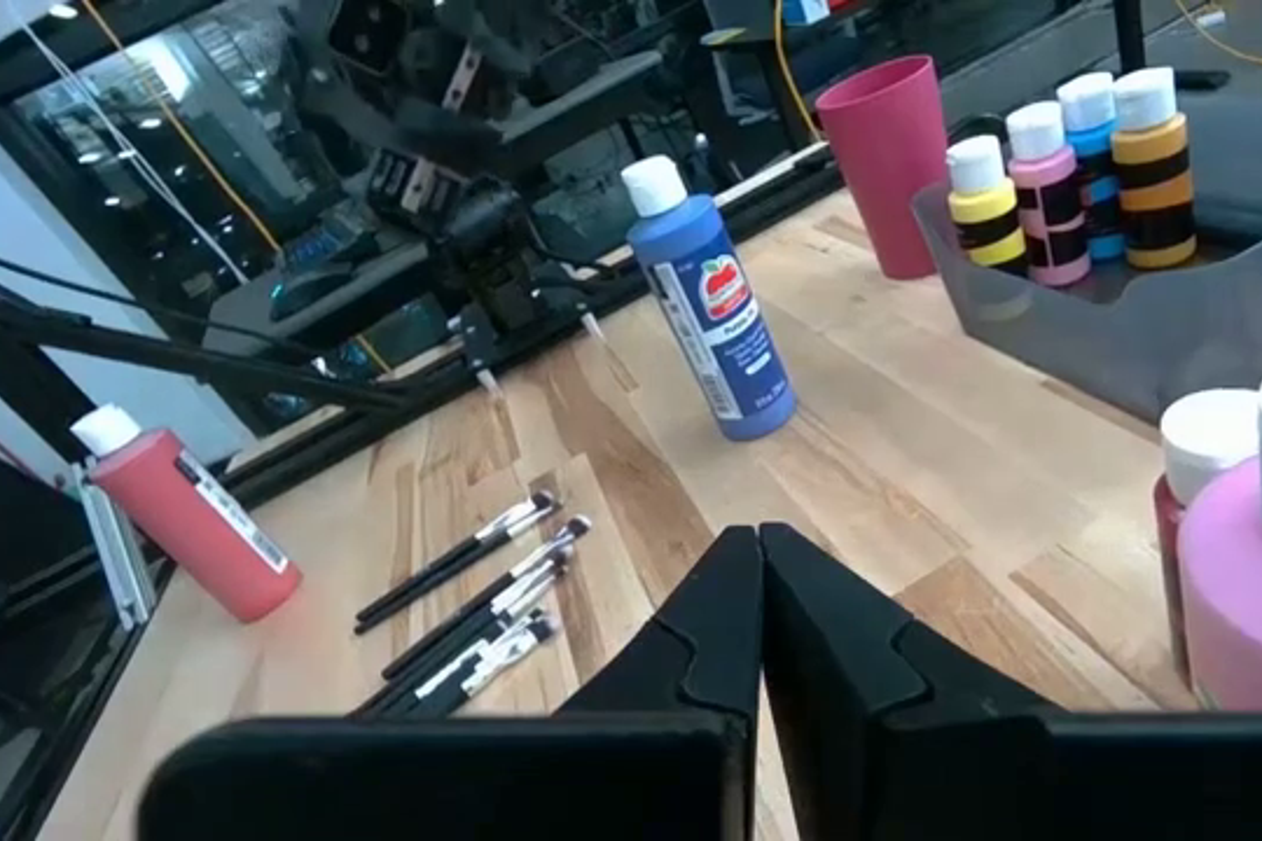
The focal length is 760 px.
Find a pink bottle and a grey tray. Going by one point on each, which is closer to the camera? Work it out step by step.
Pink bottle: at (153, 477), depth ≈ 45.9 cm
Grey tray: at (1155, 337), depth ≈ 30.3 cm
Comparison: 30.3 < 45.9
Closer: grey tray
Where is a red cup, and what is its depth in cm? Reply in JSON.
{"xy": [879, 108], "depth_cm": 46.1}
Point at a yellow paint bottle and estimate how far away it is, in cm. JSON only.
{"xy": [1150, 141], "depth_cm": 37.5}
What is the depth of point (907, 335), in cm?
47.4
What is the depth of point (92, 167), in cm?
312.3
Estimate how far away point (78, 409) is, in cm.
61.9
